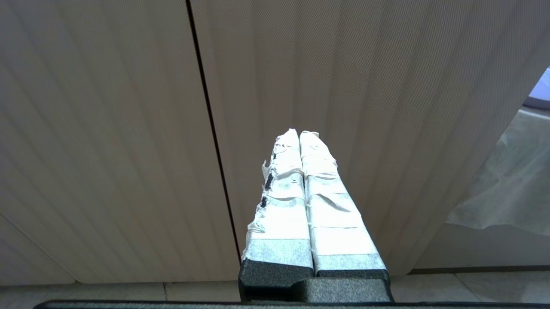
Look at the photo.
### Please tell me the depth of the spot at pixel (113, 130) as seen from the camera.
Around 14.6 inches.

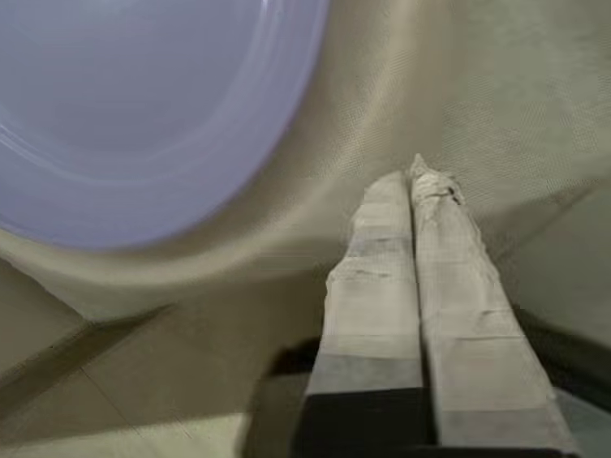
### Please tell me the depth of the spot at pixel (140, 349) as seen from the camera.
Around 40.5 inches.

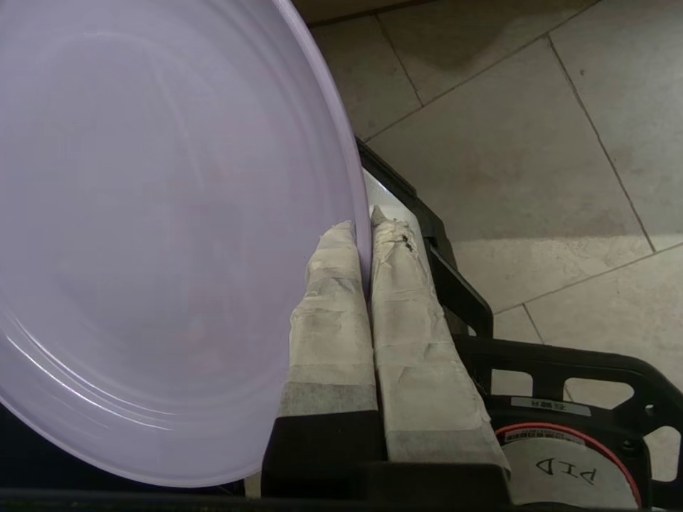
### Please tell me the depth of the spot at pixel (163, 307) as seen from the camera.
Around 7.2 inches.

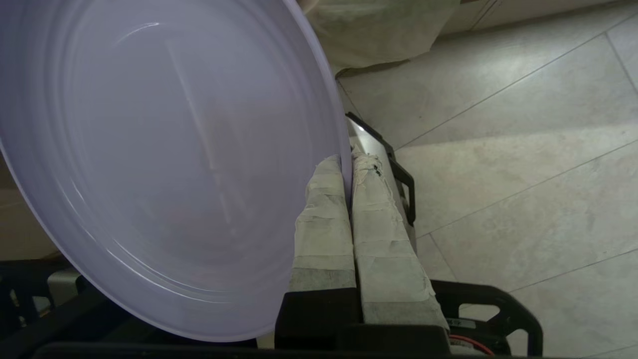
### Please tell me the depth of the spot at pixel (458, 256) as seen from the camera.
Around 47.2 inches.

